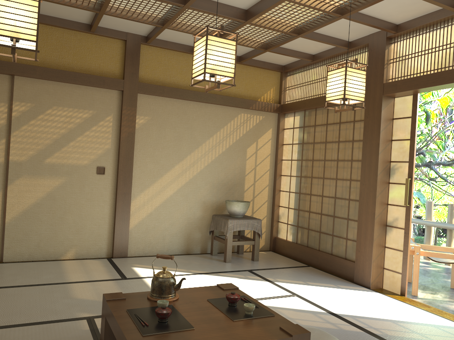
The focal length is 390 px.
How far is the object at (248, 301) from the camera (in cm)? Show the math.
Edge pixels: (240, 296), (258, 307)
Actual size ~ 14.3 cm
Size in the image = sqrt((258 - 240)**2 + (307 - 296)**2) = 21 px
Distance from the camera = focal length * actual size / size in the image = 390 * 14.3 / 21 = 265.6 cm
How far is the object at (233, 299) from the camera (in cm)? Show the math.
Edge pixels: (225, 296), (240, 296)
Actual size ~ 10.0 cm
Size in the image = 240 - 225 = 15 px
Distance from the camera = focal length * actual size / size in the image = 390 * 10.0 / 15 = 260.0 cm
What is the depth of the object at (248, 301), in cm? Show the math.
Edge pixels: (242, 296), (258, 308)
Actual size ~ 13.6 cm
Size in the image = sqrt((258 - 242)**2 + (308 - 296)**2) = 20 px
Distance from the camera = focal length * actual size / size in the image = 390 * 13.6 / 20 = 265.2 cm
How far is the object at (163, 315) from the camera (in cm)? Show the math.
Edge pixels: (155, 311), (171, 311)
Actual size ~ 9.8 cm
Size in the image = 171 - 155 = 16 px
Distance from the camera = focal length * actual size / size in the image = 390 * 9.8 / 16 = 238.9 cm
